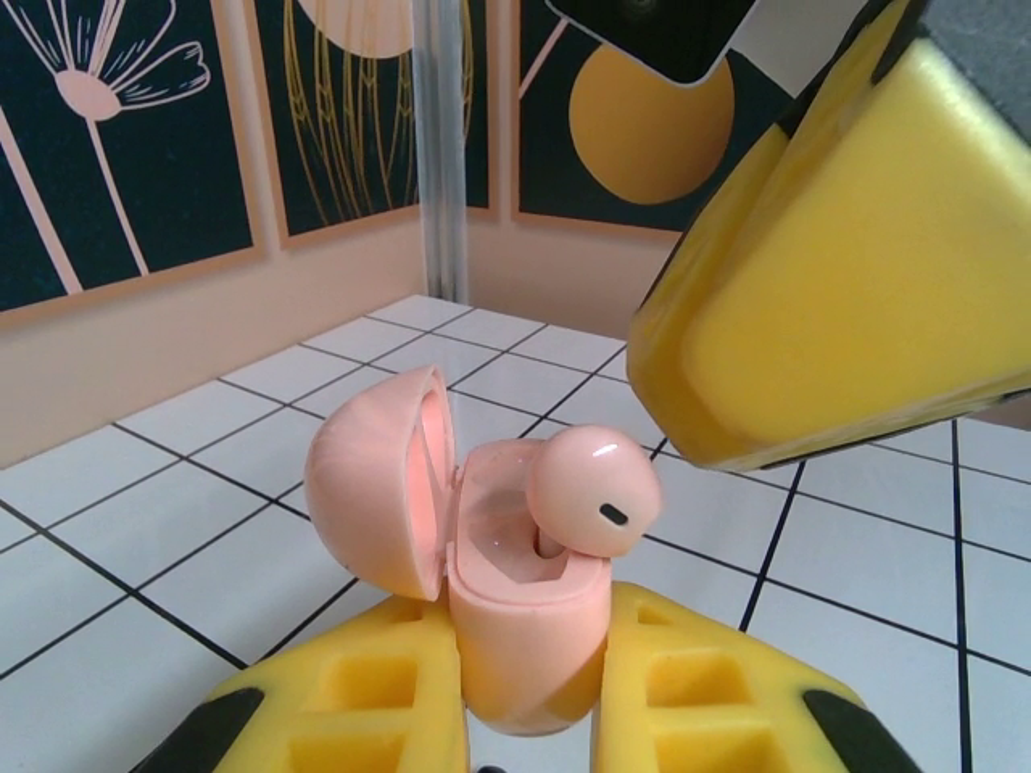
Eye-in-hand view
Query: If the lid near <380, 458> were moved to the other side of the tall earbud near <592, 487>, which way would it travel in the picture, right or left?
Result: right
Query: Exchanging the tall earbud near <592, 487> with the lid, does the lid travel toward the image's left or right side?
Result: right
